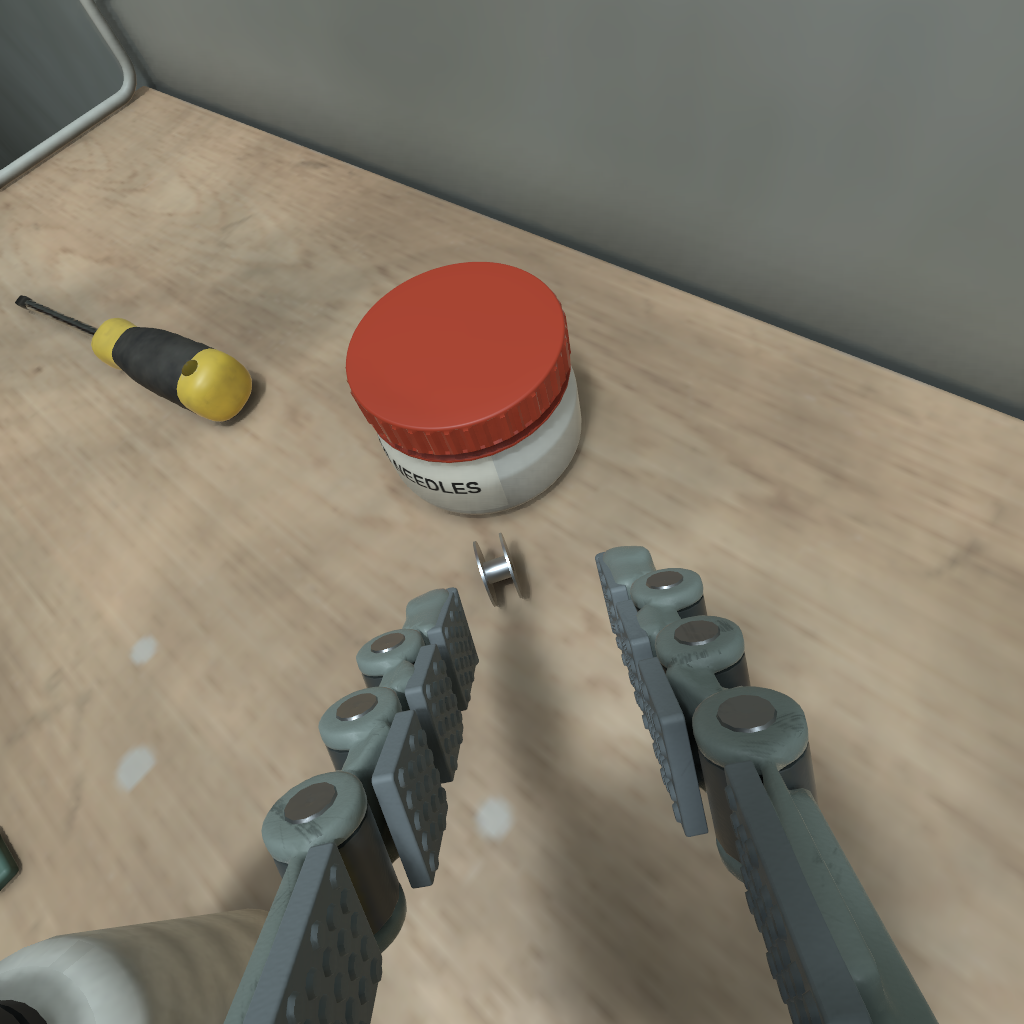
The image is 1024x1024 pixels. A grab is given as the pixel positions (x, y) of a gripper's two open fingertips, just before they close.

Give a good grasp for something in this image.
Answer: [[140, 415], [207, 343]]

